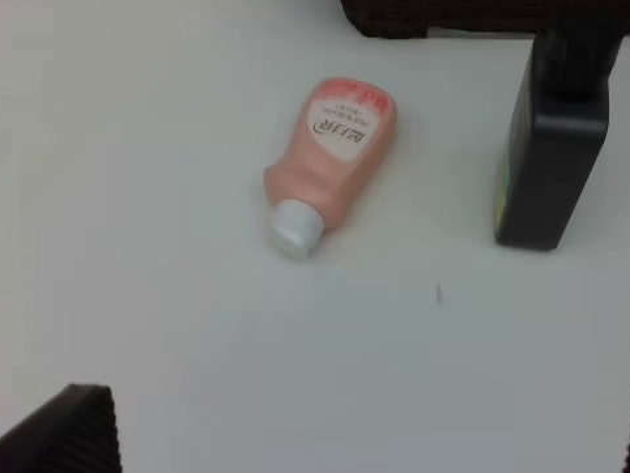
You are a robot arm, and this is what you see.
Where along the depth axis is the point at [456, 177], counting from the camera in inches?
18.1
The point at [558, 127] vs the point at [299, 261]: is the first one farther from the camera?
No
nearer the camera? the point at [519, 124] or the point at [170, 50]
point at [519, 124]
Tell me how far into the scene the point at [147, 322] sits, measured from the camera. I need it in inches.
16.1
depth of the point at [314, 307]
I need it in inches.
16.2
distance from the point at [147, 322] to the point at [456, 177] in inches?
7.5
